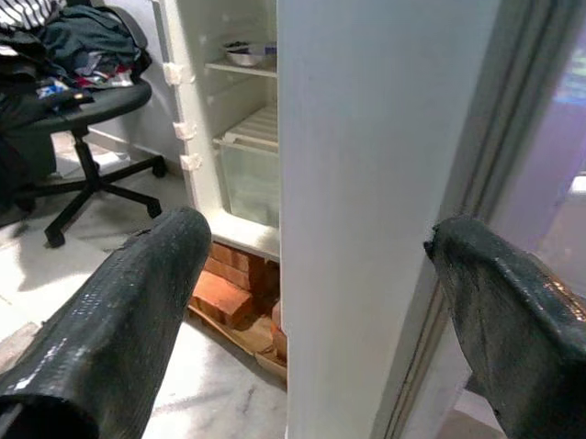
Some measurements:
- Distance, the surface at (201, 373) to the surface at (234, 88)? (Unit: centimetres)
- Approx. 68.1 cm.
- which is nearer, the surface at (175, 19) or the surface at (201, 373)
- The surface at (175, 19).
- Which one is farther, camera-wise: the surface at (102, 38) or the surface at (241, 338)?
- The surface at (102, 38).
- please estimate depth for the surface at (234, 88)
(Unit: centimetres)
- Approx. 88.7 cm.
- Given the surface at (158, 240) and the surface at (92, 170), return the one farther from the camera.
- The surface at (92, 170).
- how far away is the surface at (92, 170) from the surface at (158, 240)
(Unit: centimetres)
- Approx. 149.6 cm.
